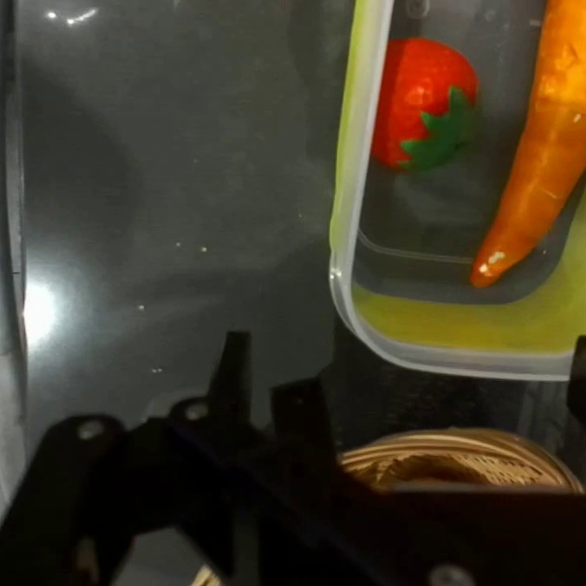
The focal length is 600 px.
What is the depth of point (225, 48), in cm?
22.4
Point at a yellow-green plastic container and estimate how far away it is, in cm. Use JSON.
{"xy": [458, 330], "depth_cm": 22.2}
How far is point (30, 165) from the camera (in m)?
0.231
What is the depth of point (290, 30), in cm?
22.4
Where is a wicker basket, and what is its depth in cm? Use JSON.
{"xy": [458, 448], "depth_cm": 21.0}
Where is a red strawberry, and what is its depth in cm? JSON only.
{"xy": [422, 98], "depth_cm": 18.9}
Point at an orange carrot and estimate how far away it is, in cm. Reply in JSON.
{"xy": [564, 138], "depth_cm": 21.3}
